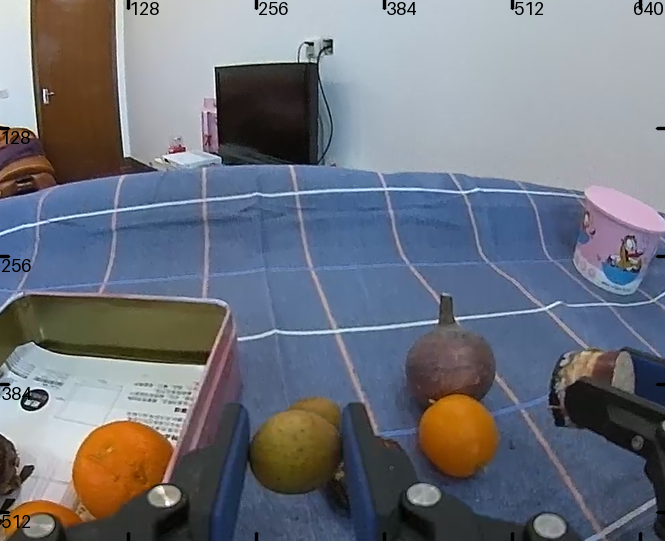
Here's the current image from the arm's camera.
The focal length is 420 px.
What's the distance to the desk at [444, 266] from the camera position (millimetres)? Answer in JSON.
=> {"value_mm": 380}
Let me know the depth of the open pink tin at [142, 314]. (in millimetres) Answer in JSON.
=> {"value_mm": 219}
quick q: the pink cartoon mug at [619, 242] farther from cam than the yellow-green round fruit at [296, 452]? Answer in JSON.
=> {"value": true}
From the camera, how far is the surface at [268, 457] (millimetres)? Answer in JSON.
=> {"value_mm": 106}
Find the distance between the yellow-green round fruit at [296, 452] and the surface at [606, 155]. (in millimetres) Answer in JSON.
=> {"value_mm": 1155}
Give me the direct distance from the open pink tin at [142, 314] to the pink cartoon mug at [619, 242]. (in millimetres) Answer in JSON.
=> {"value_mm": 415}
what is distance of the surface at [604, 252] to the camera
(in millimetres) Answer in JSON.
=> {"value_mm": 362}
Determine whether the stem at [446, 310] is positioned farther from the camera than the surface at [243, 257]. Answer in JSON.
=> {"value": false}
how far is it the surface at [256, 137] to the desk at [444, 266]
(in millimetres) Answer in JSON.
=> {"value_mm": 1645}
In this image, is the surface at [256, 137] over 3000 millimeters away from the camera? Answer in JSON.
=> {"value": false}
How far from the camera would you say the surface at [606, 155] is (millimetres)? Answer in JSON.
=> {"value_mm": 914}
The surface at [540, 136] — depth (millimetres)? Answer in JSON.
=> {"value_mm": 1055}
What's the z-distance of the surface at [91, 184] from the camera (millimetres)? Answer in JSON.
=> {"value_mm": 380}
